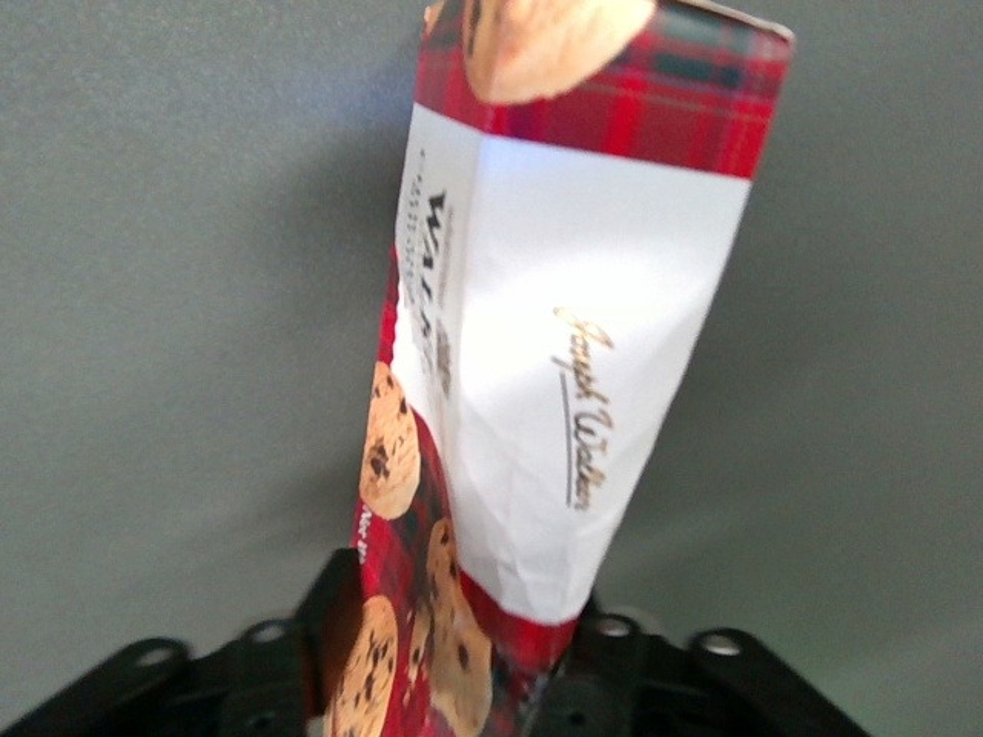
| the long red-tartan cardboard cookie box at pixel 539,352 left-right relation to gripper | right |
| gripper line to the long red-tartan cardboard cookie box at pixel 539,352, vertical (wrist cam) (cm; positive means down) | -7 |
| distance camera to the long red-tartan cardboard cookie box at pixel 539,352 (cm) | 9 |
